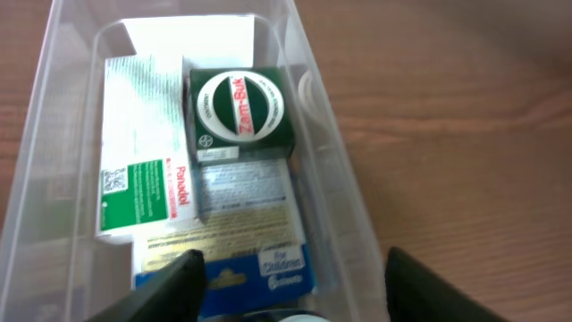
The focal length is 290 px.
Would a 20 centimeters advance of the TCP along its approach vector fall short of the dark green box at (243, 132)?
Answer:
No.
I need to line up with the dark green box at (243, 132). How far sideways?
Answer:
Left by 2.7 centimeters.
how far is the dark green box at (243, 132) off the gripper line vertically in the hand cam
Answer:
Up by 0.9 centimeters.
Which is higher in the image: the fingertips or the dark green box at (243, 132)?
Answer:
The dark green box at (243, 132).
